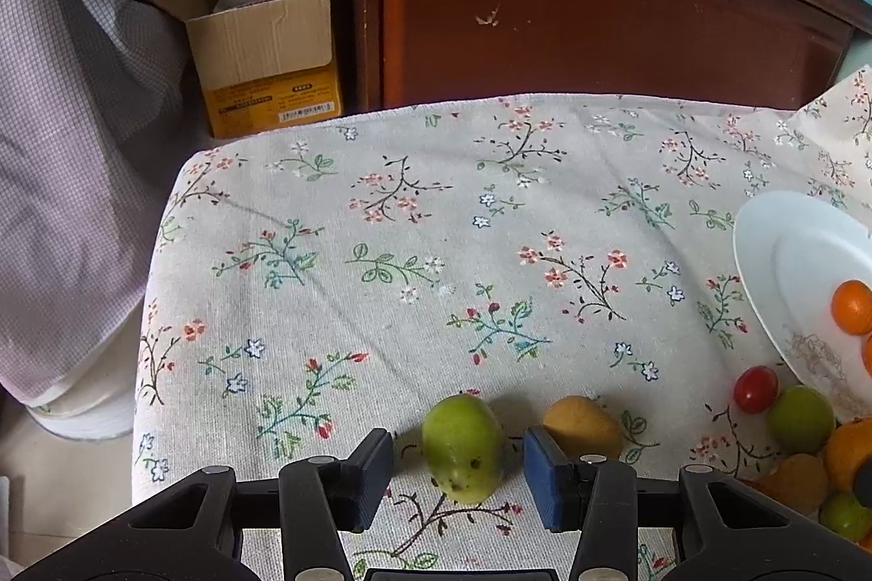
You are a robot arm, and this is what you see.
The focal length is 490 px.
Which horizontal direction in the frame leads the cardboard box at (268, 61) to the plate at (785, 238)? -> right
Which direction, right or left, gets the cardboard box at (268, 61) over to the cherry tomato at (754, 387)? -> right
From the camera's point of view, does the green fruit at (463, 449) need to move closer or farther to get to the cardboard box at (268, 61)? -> farther
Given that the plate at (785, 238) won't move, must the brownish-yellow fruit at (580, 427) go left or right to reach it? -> right
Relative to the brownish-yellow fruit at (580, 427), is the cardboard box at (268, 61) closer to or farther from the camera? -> farther
